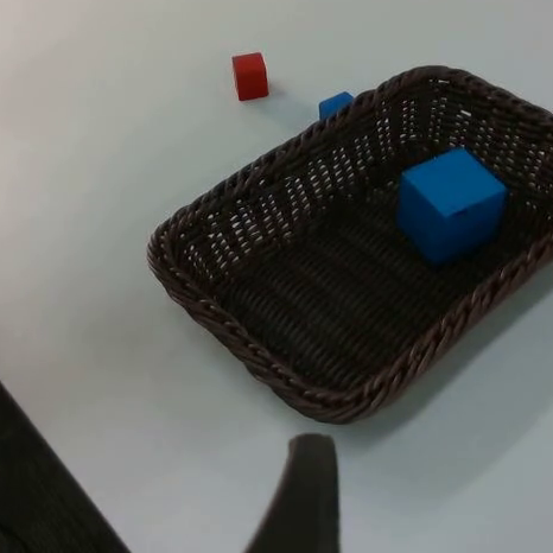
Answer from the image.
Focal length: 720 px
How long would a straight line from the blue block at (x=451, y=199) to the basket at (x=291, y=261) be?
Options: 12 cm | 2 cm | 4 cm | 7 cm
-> 12 cm
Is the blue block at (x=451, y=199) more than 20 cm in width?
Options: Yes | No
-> No
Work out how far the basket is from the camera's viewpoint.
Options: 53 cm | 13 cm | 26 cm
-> 53 cm
